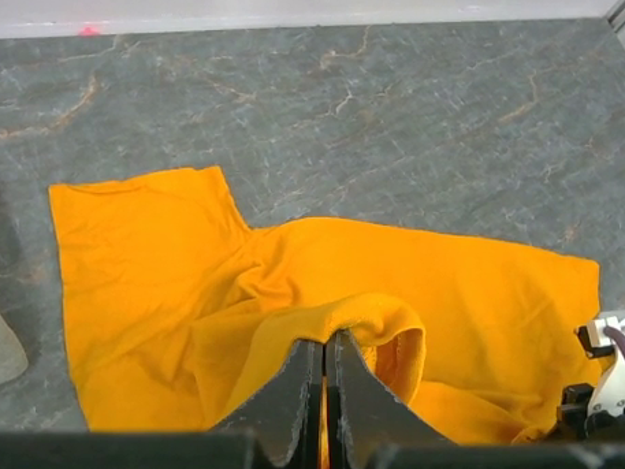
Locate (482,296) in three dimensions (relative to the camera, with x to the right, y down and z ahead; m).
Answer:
(0.180, 0.065, 0.561)

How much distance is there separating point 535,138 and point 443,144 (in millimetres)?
138

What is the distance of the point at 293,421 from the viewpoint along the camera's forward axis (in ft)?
0.264

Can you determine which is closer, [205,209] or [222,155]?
[205,209]

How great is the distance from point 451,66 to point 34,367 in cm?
59.2

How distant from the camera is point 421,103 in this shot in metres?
0.668

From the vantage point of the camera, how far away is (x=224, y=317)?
48.1cm

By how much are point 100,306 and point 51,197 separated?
0.117 m

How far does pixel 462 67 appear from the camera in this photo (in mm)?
712

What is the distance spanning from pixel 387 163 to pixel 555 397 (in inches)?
12.10

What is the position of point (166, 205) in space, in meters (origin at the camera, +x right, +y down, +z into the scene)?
(-0.140, -0.027, 0.523)

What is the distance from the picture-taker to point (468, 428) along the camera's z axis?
0.495 meters

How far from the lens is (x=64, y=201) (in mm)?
504

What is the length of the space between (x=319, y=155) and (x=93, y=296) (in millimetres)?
274

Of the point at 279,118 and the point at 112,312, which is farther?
the point at 279,118

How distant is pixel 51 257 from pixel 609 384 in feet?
1.518

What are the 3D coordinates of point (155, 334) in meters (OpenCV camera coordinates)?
(-0.137, 0.087, 0.466)

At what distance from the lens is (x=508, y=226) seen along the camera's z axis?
616 millimetres

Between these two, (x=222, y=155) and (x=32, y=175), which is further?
(x=222, y=155)

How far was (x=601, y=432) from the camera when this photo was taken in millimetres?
355

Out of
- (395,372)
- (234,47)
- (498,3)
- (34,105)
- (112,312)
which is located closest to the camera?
(395,372)

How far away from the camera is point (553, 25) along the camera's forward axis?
2.627ft

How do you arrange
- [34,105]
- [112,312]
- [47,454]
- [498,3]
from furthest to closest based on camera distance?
[498,3]
[34,105]
[112,312]
[47,454]
